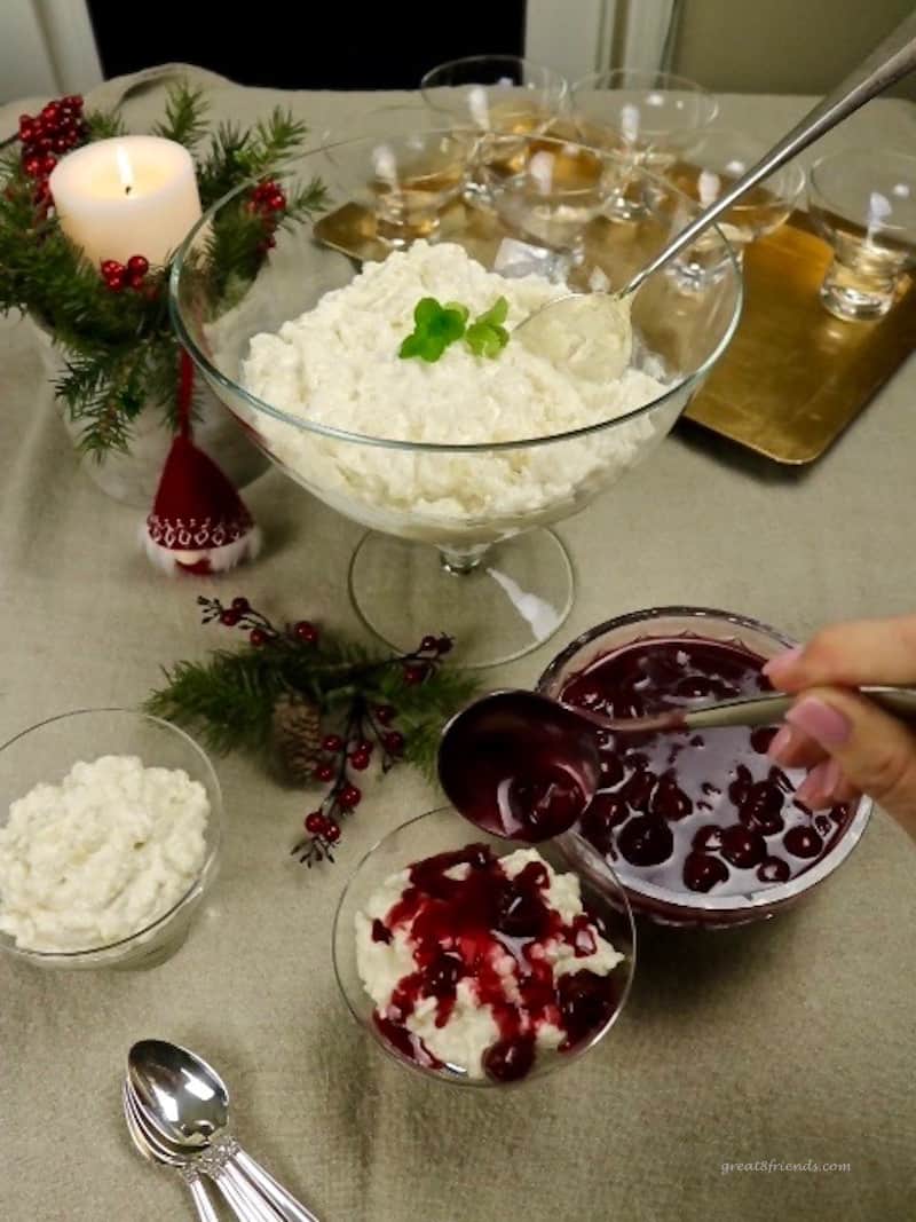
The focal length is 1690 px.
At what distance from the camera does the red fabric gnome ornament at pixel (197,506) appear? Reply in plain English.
768 millimetres or so.
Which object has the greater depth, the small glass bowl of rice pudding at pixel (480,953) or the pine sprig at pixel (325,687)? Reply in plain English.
The pine sprig is further.
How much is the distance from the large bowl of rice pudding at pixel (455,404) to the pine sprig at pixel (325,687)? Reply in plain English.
It comes to 136 millimetres.
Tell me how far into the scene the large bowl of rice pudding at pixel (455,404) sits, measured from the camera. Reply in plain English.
Close to 680 millimetres.
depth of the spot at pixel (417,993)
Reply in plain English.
Close to 603 millimetres.
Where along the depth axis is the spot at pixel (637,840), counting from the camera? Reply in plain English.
The depth is 641 millimetres.
